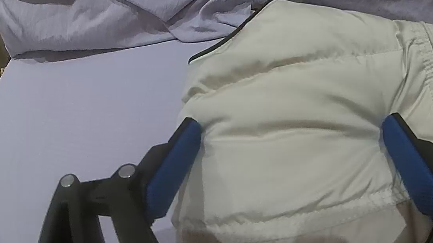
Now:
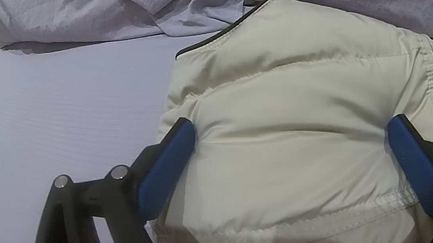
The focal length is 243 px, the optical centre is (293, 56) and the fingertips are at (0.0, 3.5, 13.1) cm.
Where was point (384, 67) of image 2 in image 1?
[380, 64]
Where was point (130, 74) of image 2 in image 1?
[146, 79]
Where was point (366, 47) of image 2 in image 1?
[362, 45]
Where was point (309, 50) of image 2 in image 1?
[306, 50]
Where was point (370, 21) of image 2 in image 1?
[367, 19]
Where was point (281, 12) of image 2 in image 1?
[279, 15]
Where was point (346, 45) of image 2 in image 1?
[342, 44]
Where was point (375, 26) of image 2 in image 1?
[372, 23]
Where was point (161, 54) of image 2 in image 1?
[174, 60]
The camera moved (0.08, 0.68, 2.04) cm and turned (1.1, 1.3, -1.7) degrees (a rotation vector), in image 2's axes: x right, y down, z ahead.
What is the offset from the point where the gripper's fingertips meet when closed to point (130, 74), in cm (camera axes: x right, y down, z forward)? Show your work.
Same point in image 1: (146, 79)
Lens distortion: too large to triangulate
Depth by eye: about 21.9 cm
Right of the camera: about -17.6 cm
Down from the camera: about 1.9 cm
From the fingertips = (right, down, depth) - fingertips = (-17.6, 1.9, 21.9) - (0.0, 3.5, 13.1) = (-17.6, -1.6, 8.8) cm
Between the fingers? no
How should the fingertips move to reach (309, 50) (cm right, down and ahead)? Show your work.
Same point in image 1: (306, 50)
Lens distortion: small
Without the rotation = (306, 50) rotated by (-1.1, -1.3, 1.7) degrees = (301, 55)
Disparity in x = 301 - 309 = -8 px, too small to triangulate
Depth by eye: about 11.9 cm
Right of the camera = (x - centre x) * depth / focal length = (309 - 293) * 11.9 / 243 = 0.8 cm
Down from the camera = (y - centre y) * depth / focal length = (50 - 56) * 11.9 / 243 = -0.3 cm
From the fingertips = (right, down, depth) - fingertips = (0.8, -0.3, 11.9) - (0.0, 3.5, 13.1) = (0.8, -3.8, -1.2) cm
Between the fingers? no
